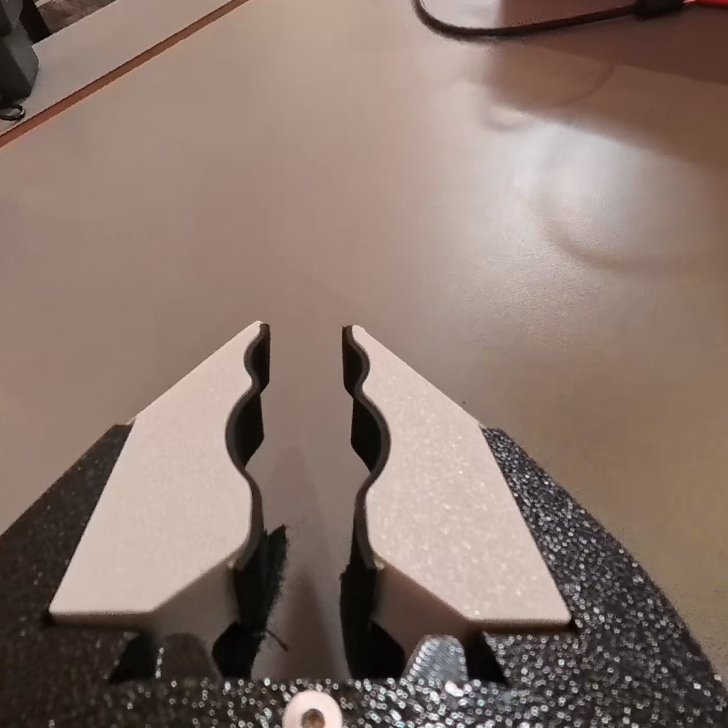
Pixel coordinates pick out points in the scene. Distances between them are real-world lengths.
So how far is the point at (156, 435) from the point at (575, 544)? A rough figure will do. Around 7 cm.
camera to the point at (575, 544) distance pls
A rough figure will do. Around 8 cm.
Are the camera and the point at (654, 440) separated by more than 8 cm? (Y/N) Y.
